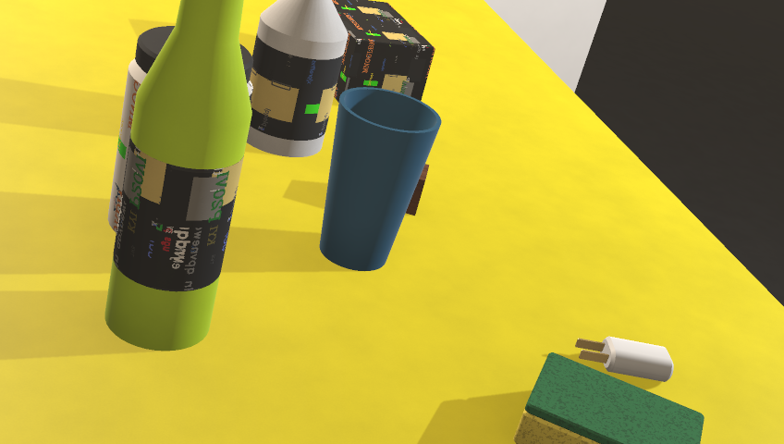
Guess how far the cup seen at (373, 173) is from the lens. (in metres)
0.681
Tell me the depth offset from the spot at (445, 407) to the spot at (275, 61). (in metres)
0.204
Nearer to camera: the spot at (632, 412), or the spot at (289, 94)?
spot at (632, 412)
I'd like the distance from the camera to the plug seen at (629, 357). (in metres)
0.681
